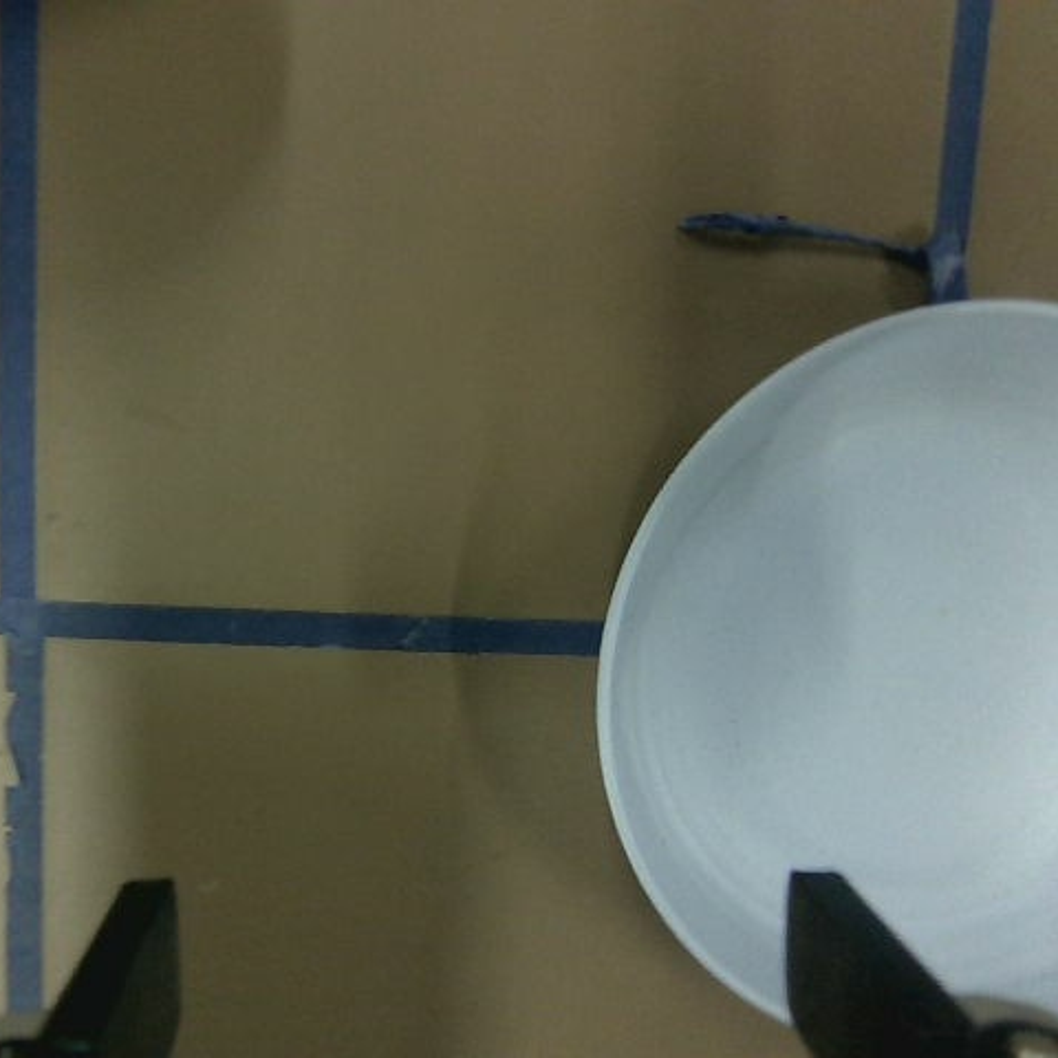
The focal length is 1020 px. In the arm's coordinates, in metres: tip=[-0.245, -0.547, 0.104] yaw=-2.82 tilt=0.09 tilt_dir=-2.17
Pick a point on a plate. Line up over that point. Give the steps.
Plate: at (847, 649)
Spot straight below the gripper: (412, 718)
Offset right in the picture ≈ 0.121 m
Offset up in the picture ≈ 0.016 m
Picture right, in the arm's axes = (cos(yaw), sin(yaw)) = (cos(-2.82), sin(-2.82)) = (-0.949, -0.316)
Picture up, in the arm's axes = (-sin(yaw), cos(yaw)) = (0.316, -0.949)
Move = offset right * picture right + offset up * picture up = 0.121 * (-0.949, -0.316) + 0.016 * (0.316, -0.949) = (-0.110, -0.053) m
Target = tip + move = (-0.245, -0.547) + (-0.110, -0.053) = (-0.355, -0.600) m
Length of the move = sqrt((-0.110)^2 + (-0.053)^2) = 0.122 m
Lined up before moving (within 0.02 m)? 0.122 >= 0.02, so no
